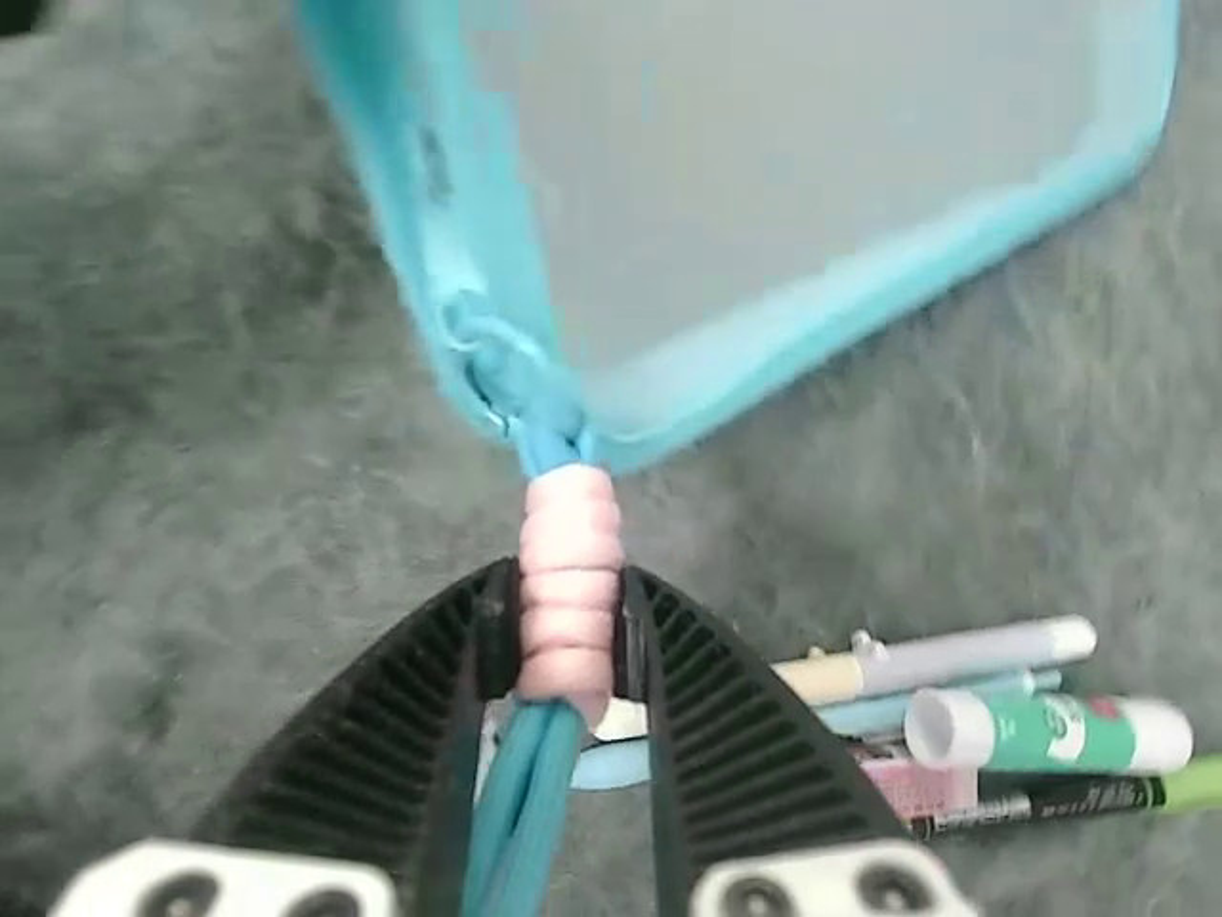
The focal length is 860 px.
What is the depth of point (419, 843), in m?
0.081
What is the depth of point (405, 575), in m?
0.219
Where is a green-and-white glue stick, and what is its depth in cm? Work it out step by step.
Location: (1054, 734)
Edges: (1048, 770), (1050, 693)
Span in the image = sqrt((1050 - 1048)^2 + (770 - 693)^2) = 77 px
Real span: about 2.0 cm
Distance from the camera = focal length * real span / span in the image = 860 * 2.0 / 77 = 22.3 cm
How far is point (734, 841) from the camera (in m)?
0.084
